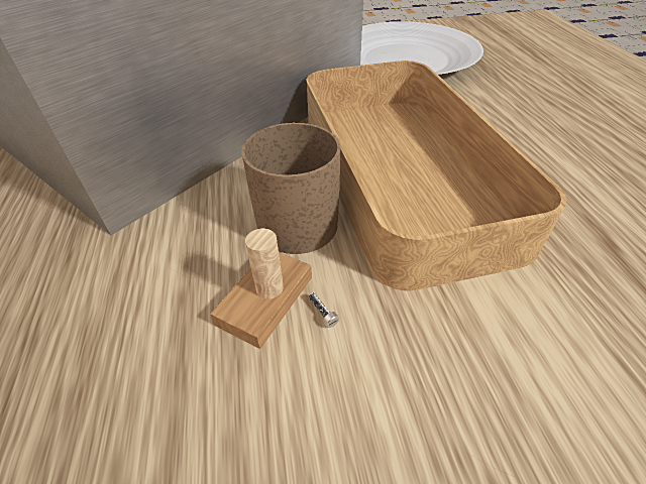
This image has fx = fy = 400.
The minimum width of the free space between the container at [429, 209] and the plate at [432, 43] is 3.6 centimeters.
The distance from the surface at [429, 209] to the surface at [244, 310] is 19.6 centimeters.
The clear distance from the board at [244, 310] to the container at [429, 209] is 4.8 centimeters.
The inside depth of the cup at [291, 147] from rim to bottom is 7.6 centimeters.
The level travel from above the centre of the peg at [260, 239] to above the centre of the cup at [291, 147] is 8.6 centimeters.
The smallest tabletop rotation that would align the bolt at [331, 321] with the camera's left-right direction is 56°.
